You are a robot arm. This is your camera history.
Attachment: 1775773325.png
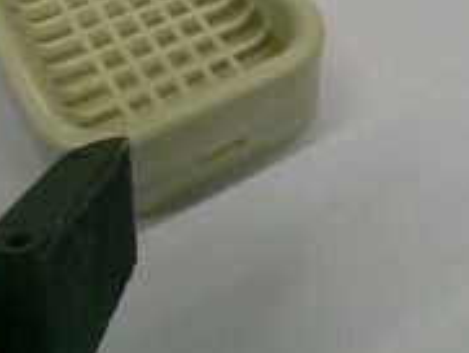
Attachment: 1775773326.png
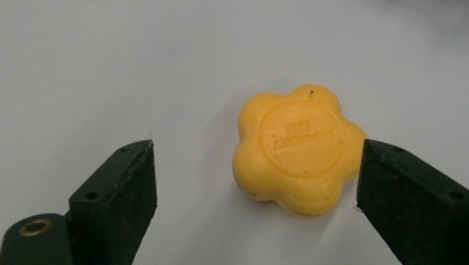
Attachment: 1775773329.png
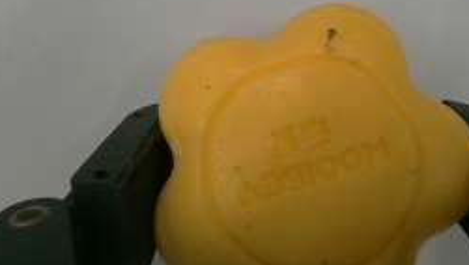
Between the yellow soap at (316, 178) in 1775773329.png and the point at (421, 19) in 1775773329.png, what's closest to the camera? yellow soap at (316, 178) in 1775773329.png
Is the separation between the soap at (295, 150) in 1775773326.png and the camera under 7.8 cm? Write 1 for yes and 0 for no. 0
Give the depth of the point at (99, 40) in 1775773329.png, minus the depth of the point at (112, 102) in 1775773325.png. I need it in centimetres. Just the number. -4.6
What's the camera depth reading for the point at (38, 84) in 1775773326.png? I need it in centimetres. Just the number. 19.4
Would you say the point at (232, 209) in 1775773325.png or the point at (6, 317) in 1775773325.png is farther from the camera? point at (232, 209) in 1775773325.png
